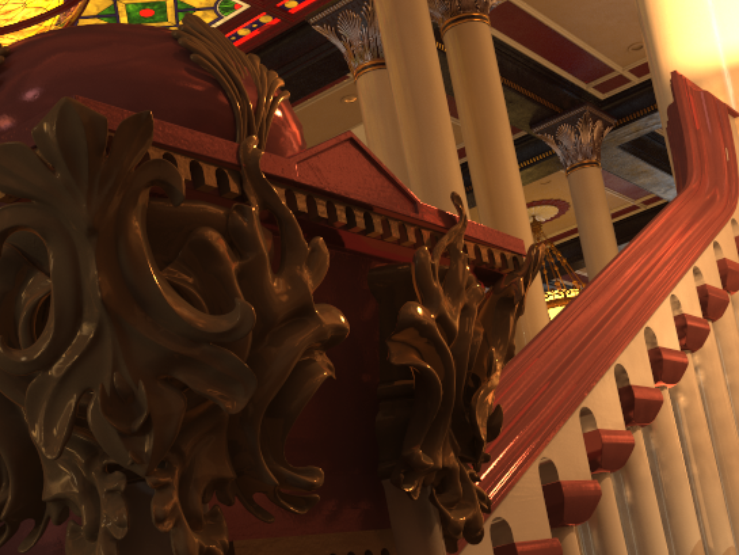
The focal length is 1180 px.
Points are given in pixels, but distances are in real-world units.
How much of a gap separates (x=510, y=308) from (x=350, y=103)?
10.9 meters

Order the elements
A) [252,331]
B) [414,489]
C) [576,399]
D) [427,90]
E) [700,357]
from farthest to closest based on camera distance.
1. [427,90]
2. [700,357]
3. [576,399]
4. [414,489]
5. [252,331]

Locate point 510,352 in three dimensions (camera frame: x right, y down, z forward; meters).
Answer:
(0.12, 0.06, 1.00)

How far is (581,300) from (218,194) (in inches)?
38.9

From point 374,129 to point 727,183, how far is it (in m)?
7.04

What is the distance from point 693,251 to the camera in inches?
76.8

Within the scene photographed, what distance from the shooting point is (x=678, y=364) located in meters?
1.75

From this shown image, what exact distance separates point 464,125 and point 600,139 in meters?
3.81

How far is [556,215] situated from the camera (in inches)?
626

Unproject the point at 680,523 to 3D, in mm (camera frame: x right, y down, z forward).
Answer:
(461, 357, 1674)

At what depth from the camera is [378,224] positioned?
87cm

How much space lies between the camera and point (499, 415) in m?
0.97

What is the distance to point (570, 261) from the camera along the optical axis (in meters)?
17.1

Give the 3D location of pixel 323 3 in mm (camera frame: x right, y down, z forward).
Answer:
(-366, -2127, 9932)

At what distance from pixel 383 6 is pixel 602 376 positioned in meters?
6.95

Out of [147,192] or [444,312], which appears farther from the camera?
[444,312]

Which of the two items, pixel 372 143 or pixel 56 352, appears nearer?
pixel 56 352

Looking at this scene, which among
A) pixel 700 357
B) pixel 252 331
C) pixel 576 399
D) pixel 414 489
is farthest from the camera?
pixel 700 357

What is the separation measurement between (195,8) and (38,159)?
9410 mm

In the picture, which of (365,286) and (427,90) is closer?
(365,286)

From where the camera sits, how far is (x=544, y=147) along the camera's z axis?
1316cm

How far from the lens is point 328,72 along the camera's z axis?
34.4ft

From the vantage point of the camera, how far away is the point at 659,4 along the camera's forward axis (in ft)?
8.37
